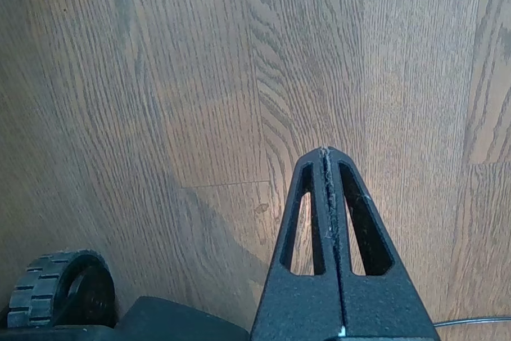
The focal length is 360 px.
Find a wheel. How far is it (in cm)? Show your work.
Location: (62, 295)
Edges: (15, 289), (113, 287)
Span in pixels = √((113 - 15)² + (289 - 287)²) = 98 px
Actual span ≈ 12.1 cm
Distance from the camera = focal length × actual span / span in pixels = 360 × 12.1 / 98 = 44.4 cm
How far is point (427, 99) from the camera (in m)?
0.43
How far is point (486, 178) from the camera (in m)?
0.47
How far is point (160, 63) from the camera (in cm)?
41.7
